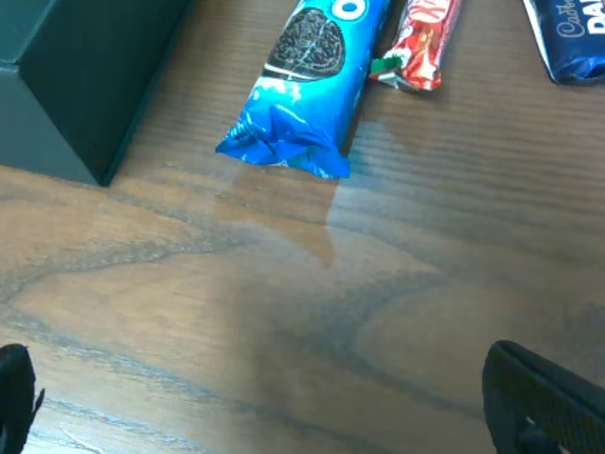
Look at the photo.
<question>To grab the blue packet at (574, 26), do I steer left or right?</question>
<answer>right</answer>
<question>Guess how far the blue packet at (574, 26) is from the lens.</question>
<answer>8.4 in</answer>
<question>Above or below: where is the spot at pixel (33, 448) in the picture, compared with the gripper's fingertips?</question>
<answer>below</answer>
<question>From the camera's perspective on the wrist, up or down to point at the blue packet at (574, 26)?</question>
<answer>up</answer>
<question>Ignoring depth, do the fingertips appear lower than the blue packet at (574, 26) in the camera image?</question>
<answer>yes</answer>
